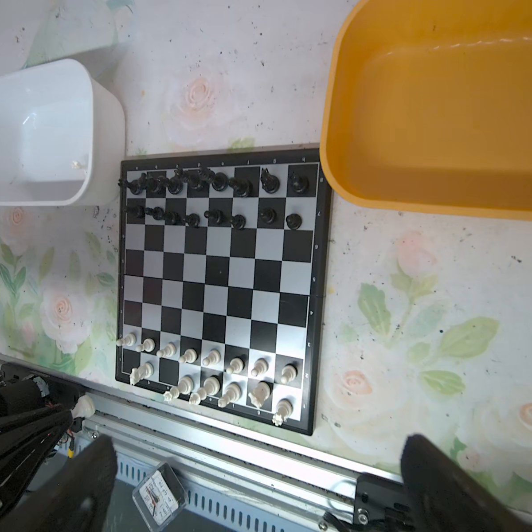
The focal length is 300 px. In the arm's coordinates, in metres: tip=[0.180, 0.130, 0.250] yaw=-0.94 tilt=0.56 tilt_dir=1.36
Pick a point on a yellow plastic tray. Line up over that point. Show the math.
Yellow plastic tray: at (502, 107)
Spot straight below the gripper: (344, 318)
Offset right in the image ≈ 0.131 m
Offset up in the image ≈ 0.181 m
Image right, in the arm's axes = (cos(yaw), sin(yaw)) = (cos(-0.94), sin(-0.94)) = (0.590, -0.808)
Image up, in the arm's axes = (-sin(yaw), cos(yaw)) = (0.808, 0.590)
Move = offset right × image right + offset up × image up = 0.131 × (0.590, -0.808) + 0.181 × (0.808, 0.590) = (0.224, 0.001) m
New position = tip + move = (0.180, 0.130) + (0.224, 0.001) = (0.404, 0.131) m
Distance to move = √(0.224² + 0.001²) = 0.224 m
Already lined up (within 0.02 m)? 0.224 ≥ 0.02, so no
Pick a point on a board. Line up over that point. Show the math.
Board: at (218, 287)
Spot straight below the gripper: (344, 318)
Offset right in the image ≈ -0.143 m
Offset up in the image ≈ 0.029 m
Image right, in the arm's axes = (cos(yaw), sin(yaw)) = (cos(-0.94), sin(-0.94)) = (0.590, -0.808)
Image up, in the arm's axes = (-sin(yaw), cos(yaw)) = (0.808, 0.590)
Move = offset right × image right + offset up × image up = -0.143 × (0.590, -0.808) + 0.029 × (0.808, 0.590) = (-0.061, 0.133) m
New position = tip + move = (0.180, 0.130) + (-0.061, 0.133) = (0.119, 0.263) m
Distance to move = √((-0.061)² + 0.133²) = 0.146 m
Already lined up (within 0.02 m)? 0.146 ≥ 0.02, so no
